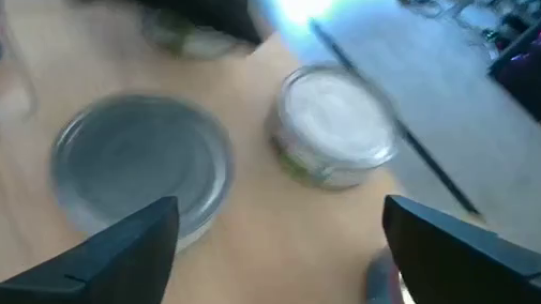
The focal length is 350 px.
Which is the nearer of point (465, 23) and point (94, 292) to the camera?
point (94, 292)

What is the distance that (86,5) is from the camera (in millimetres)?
255

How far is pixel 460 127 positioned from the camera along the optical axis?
205.4 centimetres

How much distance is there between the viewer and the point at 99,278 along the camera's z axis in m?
0.060

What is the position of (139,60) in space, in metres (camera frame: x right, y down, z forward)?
(-0.094, -0.066, 0.243)

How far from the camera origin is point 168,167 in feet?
0.563

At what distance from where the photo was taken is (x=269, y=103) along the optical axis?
25.9 cm

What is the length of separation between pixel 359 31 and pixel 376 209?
226.1cm

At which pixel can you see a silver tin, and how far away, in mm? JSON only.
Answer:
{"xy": [141, 161], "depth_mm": 170}

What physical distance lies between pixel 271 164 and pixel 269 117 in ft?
0.122

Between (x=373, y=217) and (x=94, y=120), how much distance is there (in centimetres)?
17.9

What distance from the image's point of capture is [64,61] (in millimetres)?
222

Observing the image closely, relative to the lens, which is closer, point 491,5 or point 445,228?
point 445,228

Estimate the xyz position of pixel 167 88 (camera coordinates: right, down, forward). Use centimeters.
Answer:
(-7.1, -4.4, 23.7)

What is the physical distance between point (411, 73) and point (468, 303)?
2.353 meters

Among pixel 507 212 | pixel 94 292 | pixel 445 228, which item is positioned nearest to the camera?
pixel 94 292

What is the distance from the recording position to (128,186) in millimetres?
161

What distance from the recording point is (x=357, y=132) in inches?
8.89
